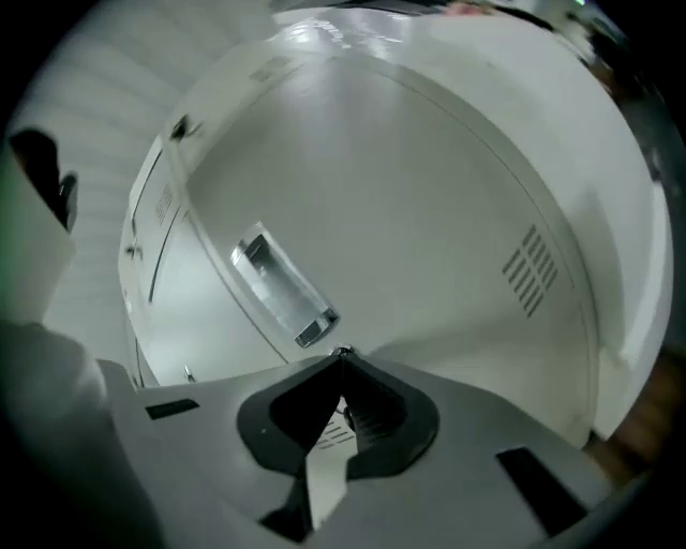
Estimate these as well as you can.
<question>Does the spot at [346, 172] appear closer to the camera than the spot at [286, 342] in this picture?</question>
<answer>Yes.</answer>
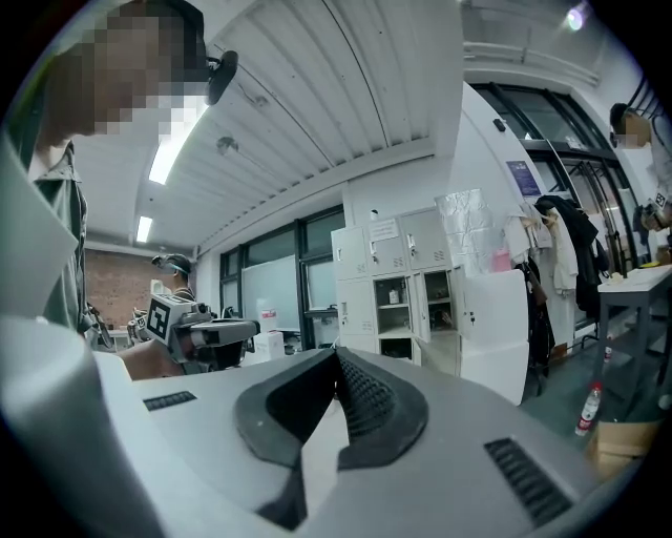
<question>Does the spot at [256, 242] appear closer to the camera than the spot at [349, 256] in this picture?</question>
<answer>No.</answer>
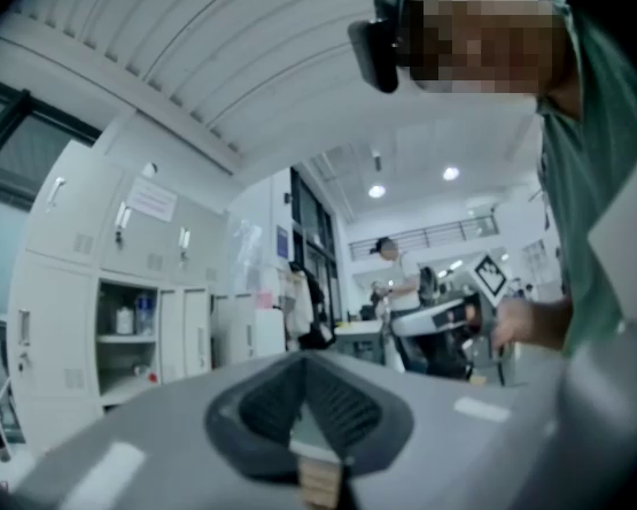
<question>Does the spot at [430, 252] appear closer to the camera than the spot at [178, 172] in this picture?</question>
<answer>No.</answer>
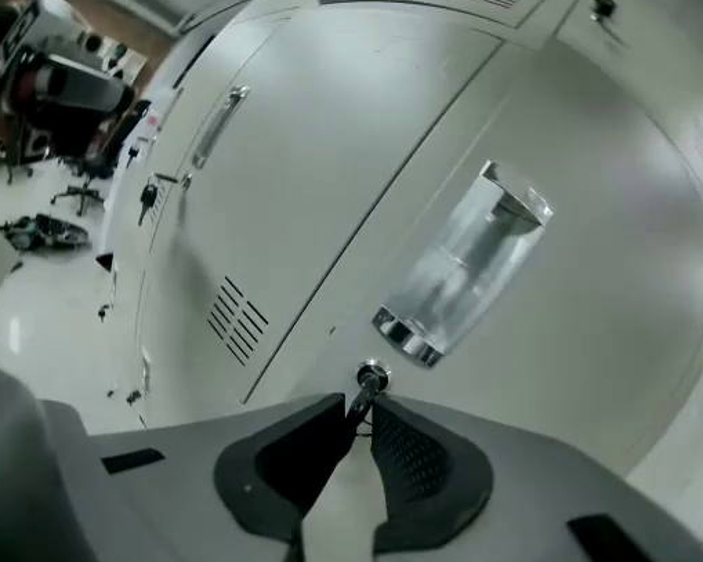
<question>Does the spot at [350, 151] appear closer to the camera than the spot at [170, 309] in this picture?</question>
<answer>Yes.</answer>
